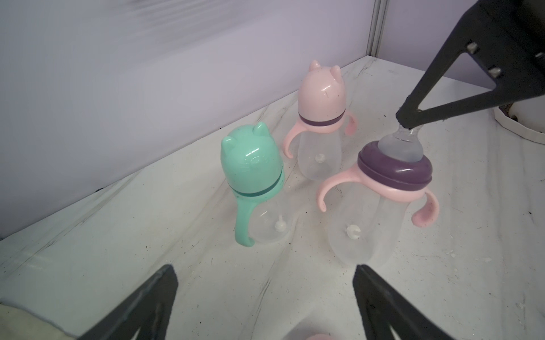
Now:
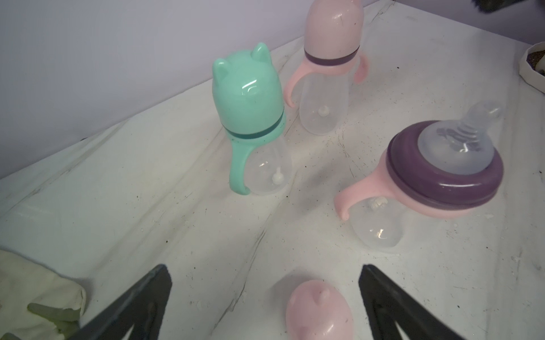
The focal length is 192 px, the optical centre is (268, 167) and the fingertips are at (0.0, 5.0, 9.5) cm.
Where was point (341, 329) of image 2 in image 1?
out of view
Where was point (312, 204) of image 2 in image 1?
[315, 250]
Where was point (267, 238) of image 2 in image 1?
[271, 289]
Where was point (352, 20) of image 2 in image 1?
[335, 93]
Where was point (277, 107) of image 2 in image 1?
[276, 170]
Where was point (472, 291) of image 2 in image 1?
out of view
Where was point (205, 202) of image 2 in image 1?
[211, 251]
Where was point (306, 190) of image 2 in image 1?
[308, 236]
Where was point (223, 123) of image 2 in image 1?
[229, 184]
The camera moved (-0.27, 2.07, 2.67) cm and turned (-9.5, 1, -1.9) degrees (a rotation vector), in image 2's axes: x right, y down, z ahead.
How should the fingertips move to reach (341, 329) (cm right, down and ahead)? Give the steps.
Same point in image 1: out of view, so can't triangulate
Estimated depth ≈ 16.9 cm
Right of the camera ≈ 6.5 cm
Down from the camera ≈ 13.4 cm
Offset = (right, down, depth) − fingertips = (6.5, 13.4, 16.9) − (0.0, 5.0, 9.5) = (6.5, 8.4, 7.4) cm
Is that point where the fingertips would close? no
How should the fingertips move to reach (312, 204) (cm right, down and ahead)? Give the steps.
Same point in image 1: (315, 250)
Lens distortion: small, but non-square pixels can throw off triangulation
Estimated depth ≈ 27.8 cm
Right of the camera ≈ 6.5 cm
Down from the camera ≈ 5.0 cm
Offset = (right, down, depth) − fingertips = (6.5, 5.0, 27.8) − (0.0, 5.0, 9.5) = (6.5, 0.0, 18.3) cm
Is that point where the fingertips would close? no
